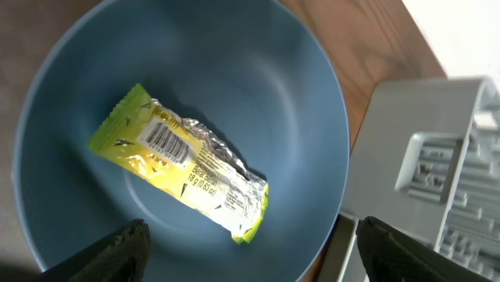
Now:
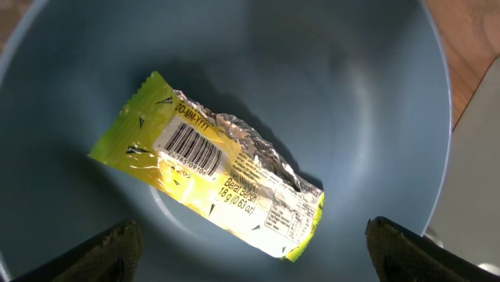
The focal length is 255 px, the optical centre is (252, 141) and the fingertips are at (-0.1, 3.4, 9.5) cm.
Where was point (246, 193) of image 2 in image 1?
[209, 178]
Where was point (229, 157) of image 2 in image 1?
[194, 150]
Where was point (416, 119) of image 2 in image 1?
[325, 121]
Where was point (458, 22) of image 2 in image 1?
[348, 59]
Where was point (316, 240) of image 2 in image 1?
[265, 223]
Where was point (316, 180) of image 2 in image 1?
[261, 174]
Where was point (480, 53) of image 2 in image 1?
[365, 82]
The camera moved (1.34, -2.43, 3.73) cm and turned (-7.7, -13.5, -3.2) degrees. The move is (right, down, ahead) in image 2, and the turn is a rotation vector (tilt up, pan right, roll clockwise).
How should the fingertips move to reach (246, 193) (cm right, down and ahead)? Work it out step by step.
In image 1: (209, 178)
Lens distortion: small
With the camera's turn undone = (209, 178) rotated by (7.7, 13.5, 3.2) degrees = (269, 142)
Parallax in y = 142 - 193 = -51 px
Pixels from centre = 142 - 141 = 1 px
Depth = (focal length × move down - pixels from centre × move ahead) / parallax = (255 × (-2.43) - 1 × 3.73) / (-51) = (-619.65 - 3.73) / (-51) = -623.38 / (-51) = 12.2 cm
Right of the camera = (x - centre x) × depth / focal length = (246 - 252) × 12.2 / 255 = -0.3 cm
Down from the camera = (y - centre y) × depth / focal length = (193 - 141) × 12.2 / 255 = 2.5 cm
From the fingertips = (right, down, depth) - fingertips = (-0.3, 2.5, 12.2) - (-0.1, 3.4, 9.5) = (-0.2, -0.9, 2.7) cm
Between the fingers? no
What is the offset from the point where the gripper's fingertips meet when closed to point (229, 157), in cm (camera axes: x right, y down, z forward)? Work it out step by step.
In image 1: (194, 150)
Lens distortion: small
With the camera's turn undone = (194, 150) rotated by (7.7, 13.5, 3.2) degrees = (256, 114)
Parallax in y = 114 - 157 = -43 px
Pixels from centre = 114 - 141 = -27 px
Depth = (focal length × move down - pixels from centre × move ahead) / parallax = (255 × (-2.43) - (-27) × 3.73) / (-43) = (-619.65 - (-100.71)) / (-43) = -518.94 / (-43) = 12.1 cm
Right of the camera = (x - centre x) × depth / focal length = (229 - 252) × 12.1 / 255 = -1.1 cm
Down from the camera = (y - centre y) × depth / focal length = (157 - 141) × 12.1 / 255 = 0.8 cm
From the fingertips = (right, down, depth) - fingertips = (-1.1, 0.8, 12.1) - (-0.1, 3.4, 9.5) = (-1.0, -2.6, 2.6) cm
Between the fingers? no
